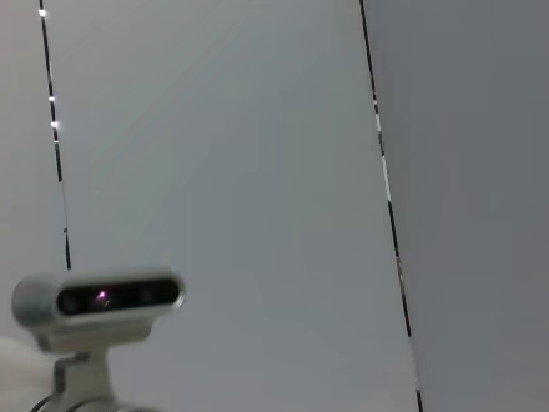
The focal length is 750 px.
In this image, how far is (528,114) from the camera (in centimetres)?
73.7

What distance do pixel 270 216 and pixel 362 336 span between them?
18.9 cm

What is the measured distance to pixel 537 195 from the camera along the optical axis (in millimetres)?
738

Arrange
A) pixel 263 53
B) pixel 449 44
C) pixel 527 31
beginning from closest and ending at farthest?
pixel 527 31
pixel 449 44
pixel 263 53

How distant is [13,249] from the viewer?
828 mm

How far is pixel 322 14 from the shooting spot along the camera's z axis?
972 mm

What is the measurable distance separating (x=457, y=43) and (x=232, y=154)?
0.291m

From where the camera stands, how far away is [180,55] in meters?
0.908

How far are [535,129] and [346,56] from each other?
31.7 cm

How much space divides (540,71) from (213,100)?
381 millimetres

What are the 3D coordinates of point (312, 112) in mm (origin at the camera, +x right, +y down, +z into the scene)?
(48, -118, 956)

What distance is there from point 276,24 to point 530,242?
1.359 feet

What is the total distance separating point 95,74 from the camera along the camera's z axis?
874 mm

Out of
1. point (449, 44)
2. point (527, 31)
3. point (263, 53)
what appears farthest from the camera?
point (263, 53)

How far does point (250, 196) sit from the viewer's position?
3.022ft

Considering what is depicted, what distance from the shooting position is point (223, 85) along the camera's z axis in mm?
922

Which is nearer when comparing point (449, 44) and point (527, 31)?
point (527, 31)

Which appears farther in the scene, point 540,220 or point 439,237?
point 439,237

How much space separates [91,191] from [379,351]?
0.405 m

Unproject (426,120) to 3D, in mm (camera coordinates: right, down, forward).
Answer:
(179, -101, 892)

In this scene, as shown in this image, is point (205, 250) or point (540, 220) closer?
point (540, 220)

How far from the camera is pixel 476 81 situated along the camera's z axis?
2.631 ft

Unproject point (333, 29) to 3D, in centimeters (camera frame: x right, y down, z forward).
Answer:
(7.7, -23.0, 97.5)
